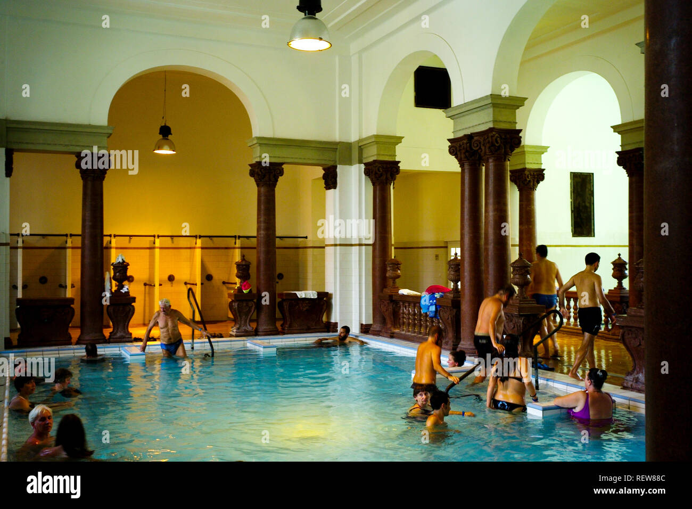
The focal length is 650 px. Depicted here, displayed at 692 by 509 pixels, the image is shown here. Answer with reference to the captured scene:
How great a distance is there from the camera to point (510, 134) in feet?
33.3

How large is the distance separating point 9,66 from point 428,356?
910cm

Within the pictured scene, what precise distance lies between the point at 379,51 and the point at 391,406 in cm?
824

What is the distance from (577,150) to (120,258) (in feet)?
38.3

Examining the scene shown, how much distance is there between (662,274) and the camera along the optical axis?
314cm

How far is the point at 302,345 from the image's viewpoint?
13.0 meters

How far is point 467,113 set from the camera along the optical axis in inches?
412

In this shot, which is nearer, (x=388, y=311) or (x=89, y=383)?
(x=89, y=383)

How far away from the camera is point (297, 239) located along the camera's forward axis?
17984mm

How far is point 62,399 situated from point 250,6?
311 inches

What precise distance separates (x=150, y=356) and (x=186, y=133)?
7.74 metres

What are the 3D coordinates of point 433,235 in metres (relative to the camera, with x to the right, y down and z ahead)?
(2.43, -0.54, 18.02)

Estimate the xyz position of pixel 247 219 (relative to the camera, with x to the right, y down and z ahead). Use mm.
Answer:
(-2707, -970, 17781)

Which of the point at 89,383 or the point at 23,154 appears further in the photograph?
the point at 23,154

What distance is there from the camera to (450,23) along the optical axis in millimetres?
11000

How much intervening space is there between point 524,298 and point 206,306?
9.66m

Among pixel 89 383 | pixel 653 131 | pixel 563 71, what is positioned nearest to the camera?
pixel 653 131

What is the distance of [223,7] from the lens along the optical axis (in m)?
12.3

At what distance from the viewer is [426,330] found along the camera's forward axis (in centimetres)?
1213

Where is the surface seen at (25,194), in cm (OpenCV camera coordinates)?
(-751, -142, 1522)

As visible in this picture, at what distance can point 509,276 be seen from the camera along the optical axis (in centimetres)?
1017

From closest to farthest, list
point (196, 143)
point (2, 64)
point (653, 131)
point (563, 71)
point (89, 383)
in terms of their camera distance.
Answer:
point (653, 131) < point (89, 383) < point (2, 64) < point (563, 71) < point (196, 143)

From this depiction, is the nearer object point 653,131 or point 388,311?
point 653,131
